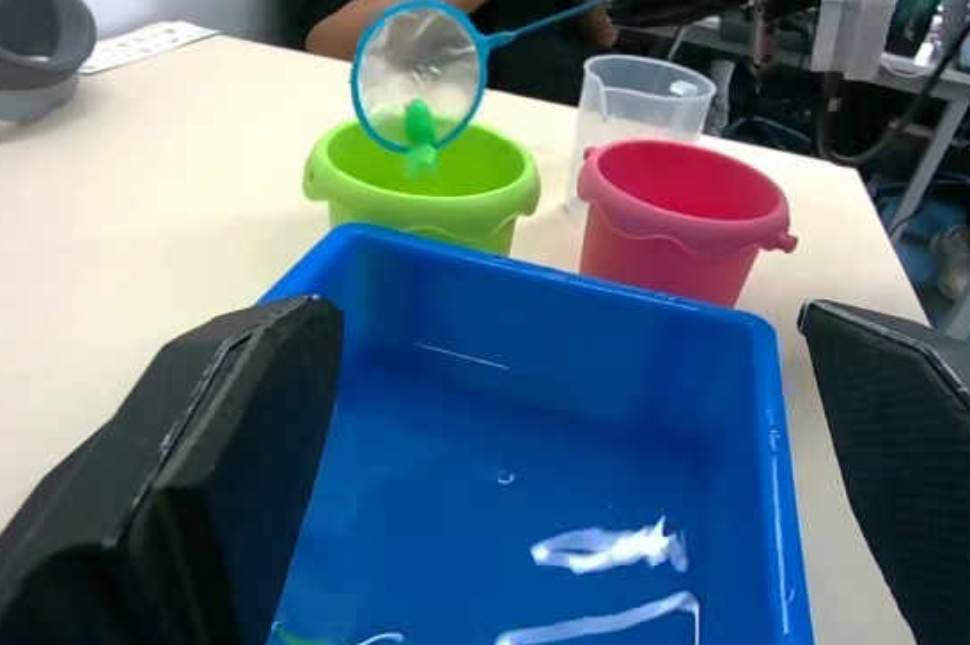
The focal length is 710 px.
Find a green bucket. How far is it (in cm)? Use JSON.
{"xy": [467, 202], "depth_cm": 32.8}
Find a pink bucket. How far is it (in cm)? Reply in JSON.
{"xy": [680, 250], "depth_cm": 35.5}
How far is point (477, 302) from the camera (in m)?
0.314
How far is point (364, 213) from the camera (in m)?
0.328
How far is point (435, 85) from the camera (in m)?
0.374
